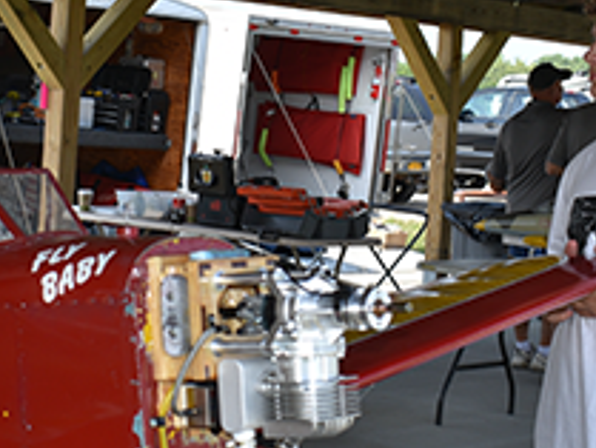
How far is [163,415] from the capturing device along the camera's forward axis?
255cm

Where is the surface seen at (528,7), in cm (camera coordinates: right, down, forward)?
(251, -237, 1448)

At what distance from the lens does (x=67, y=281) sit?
8.87 feet

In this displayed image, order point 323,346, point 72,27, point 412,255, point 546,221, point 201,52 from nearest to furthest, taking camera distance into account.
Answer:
1. point 323,346
2. point 546,221
3. point 72,27
4. point 201,52
5. point 412,255

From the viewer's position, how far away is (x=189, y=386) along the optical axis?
100 inches

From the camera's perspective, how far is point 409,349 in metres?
2.62

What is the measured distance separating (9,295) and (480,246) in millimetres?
6028

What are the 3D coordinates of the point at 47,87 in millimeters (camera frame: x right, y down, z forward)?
(-1858, -1014, 9549)

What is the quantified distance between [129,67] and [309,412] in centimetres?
987

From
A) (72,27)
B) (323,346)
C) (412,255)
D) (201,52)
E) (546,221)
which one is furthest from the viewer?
(412,255)

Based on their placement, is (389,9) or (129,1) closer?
(129,1)

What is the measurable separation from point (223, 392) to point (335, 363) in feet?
0.70

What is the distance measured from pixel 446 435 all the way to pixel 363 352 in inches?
163

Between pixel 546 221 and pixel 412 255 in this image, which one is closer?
pixel 546 221

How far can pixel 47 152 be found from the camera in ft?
30.9

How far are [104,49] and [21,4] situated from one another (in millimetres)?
847

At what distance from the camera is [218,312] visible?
8.35ft

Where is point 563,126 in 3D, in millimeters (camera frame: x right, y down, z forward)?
(1476, -542, 7425)

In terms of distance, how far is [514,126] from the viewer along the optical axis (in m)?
8.28

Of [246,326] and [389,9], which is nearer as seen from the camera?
[246,326]

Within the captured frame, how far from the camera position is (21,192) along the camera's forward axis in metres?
3.19

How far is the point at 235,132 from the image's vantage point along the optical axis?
1185 centimetres

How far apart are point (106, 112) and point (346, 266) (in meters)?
3.21
